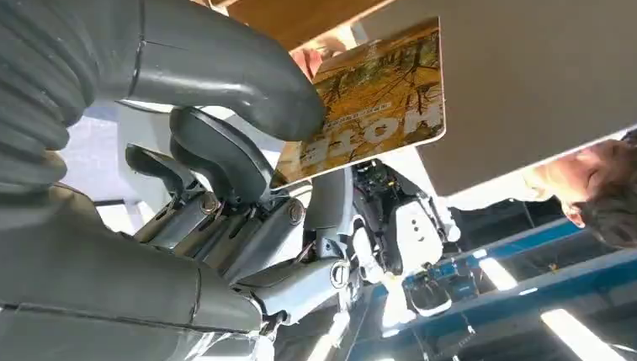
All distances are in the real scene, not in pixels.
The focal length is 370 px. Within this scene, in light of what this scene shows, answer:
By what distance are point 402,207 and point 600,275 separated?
10.591 ft

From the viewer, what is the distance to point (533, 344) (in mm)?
3357

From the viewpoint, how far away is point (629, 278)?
379.4cm

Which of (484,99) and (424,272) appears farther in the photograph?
(424,272)

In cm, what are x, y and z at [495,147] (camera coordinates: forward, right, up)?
(24.5, 11.9, 2.2)

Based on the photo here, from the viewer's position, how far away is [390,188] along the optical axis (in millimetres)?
2179

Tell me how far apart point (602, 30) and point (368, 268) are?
6.171 feet

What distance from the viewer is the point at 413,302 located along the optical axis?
212.8cm

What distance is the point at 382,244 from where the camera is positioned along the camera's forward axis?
2134mm

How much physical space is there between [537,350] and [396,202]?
248.5 centimetres

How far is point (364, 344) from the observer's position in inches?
182.32

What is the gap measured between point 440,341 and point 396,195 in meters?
2.820

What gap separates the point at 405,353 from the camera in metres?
4.111

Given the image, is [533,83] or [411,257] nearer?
[533,83]

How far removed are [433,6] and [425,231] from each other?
6.241 ft

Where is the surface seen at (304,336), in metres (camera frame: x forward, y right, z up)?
(6.421, -0.255, -2.791)

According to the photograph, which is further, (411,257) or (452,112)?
(411,257)

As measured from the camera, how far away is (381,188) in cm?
216.3

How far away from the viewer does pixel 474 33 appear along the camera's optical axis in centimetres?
27.4

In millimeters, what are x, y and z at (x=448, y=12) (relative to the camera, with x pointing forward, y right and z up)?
(286, 101, 131)

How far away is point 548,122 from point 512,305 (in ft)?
15.054
